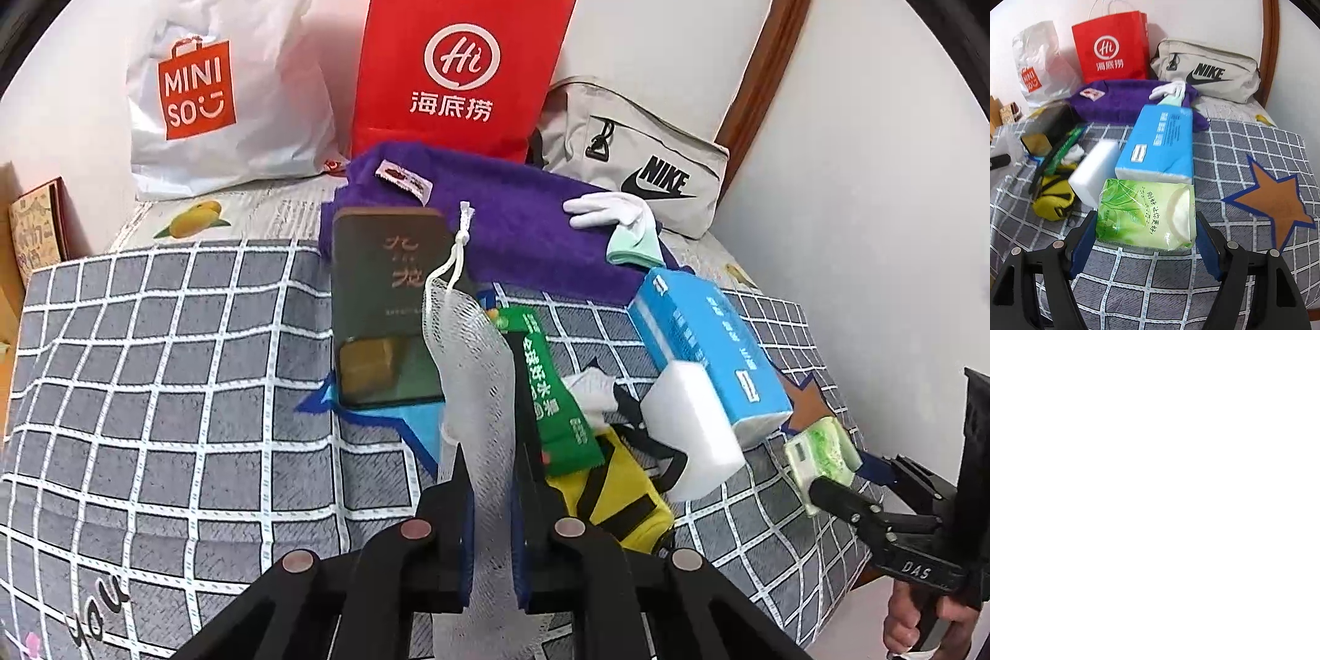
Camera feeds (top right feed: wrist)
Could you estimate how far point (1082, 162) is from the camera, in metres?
approx. 0.177m
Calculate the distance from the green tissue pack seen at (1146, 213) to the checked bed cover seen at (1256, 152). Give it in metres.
approx. 0.267m
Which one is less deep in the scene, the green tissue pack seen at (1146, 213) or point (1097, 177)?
the green tissue pack seen at (1146, 213)
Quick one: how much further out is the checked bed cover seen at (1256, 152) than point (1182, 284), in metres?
approx. 0.143m
